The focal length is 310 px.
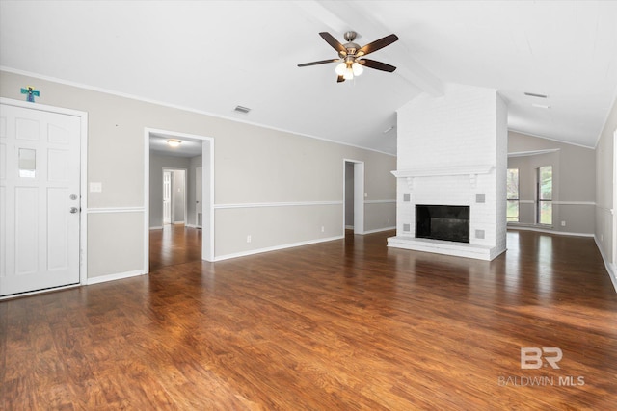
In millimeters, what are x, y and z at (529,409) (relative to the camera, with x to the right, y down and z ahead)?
(1159, 1071, 1629)

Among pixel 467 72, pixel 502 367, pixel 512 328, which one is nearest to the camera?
pixel 502 367

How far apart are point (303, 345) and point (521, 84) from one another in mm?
4839

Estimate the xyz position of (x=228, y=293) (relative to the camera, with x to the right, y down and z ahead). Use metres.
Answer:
(-0.94, 1.03, 3.64)

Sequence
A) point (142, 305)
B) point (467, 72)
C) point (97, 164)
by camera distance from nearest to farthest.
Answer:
point (142, 305) → point (97, 164) → point (467, 72)

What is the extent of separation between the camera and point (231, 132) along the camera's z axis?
5664 mm

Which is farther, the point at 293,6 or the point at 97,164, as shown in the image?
the point at 97,164

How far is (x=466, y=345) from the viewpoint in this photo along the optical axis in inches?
92.3

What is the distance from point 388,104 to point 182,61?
167 inches

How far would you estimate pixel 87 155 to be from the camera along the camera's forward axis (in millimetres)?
3998

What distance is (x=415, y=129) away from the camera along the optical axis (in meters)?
6.69

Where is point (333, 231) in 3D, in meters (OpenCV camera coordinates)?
(0.63, 0.67, 7.97)

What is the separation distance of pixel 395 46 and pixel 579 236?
789 cm

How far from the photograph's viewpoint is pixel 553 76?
152 inches

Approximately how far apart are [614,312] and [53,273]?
6.10 m

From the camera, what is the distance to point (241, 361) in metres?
2.13

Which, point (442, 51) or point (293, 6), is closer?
point (293, 6)

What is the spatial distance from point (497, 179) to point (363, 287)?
3808mm

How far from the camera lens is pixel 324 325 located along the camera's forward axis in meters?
2.71

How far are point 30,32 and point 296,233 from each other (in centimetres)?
520

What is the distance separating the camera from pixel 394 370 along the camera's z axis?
6.62 ft

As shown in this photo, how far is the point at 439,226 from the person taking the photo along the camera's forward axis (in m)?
6.50

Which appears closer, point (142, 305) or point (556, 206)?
point (142, 305)
